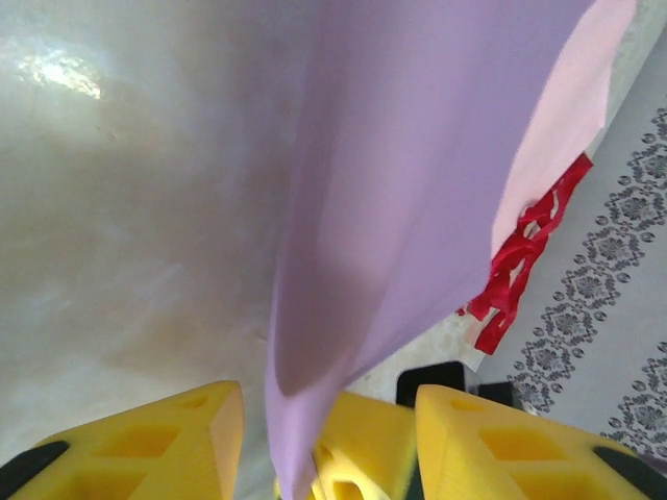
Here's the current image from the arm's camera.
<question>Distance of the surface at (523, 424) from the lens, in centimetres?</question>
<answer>7 centimetres</answer>
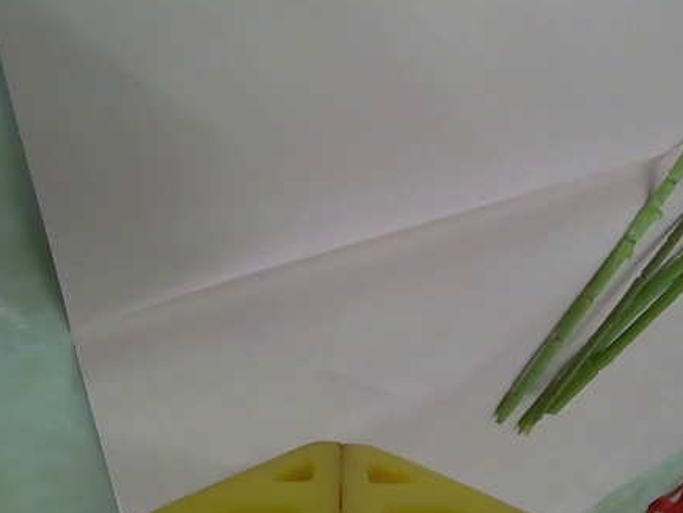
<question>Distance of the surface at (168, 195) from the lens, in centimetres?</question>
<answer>14 centimetres</answer>
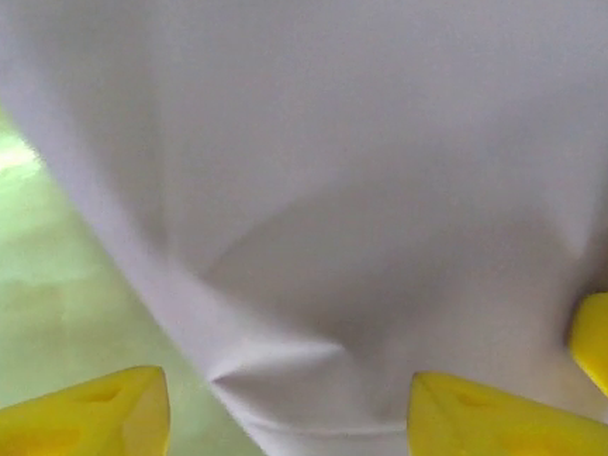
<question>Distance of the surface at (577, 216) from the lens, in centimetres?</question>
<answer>14 centimetres</answer>
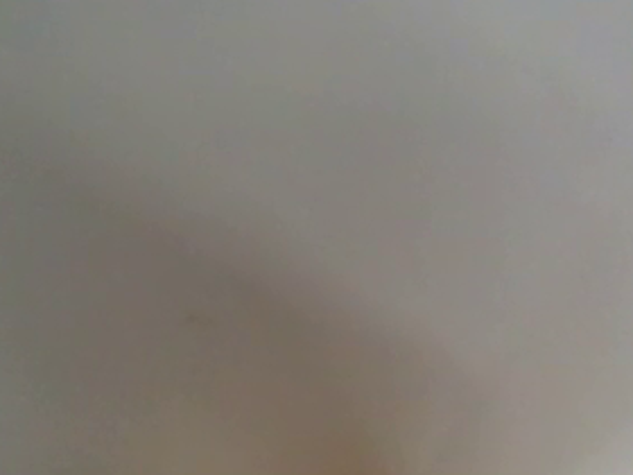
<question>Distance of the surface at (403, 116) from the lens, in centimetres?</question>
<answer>7 centimetres</answer>
